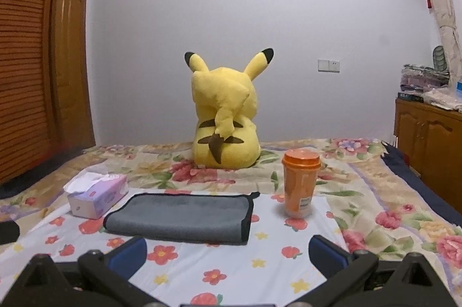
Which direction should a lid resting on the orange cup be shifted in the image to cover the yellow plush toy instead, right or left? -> left
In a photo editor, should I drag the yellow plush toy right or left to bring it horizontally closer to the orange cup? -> right
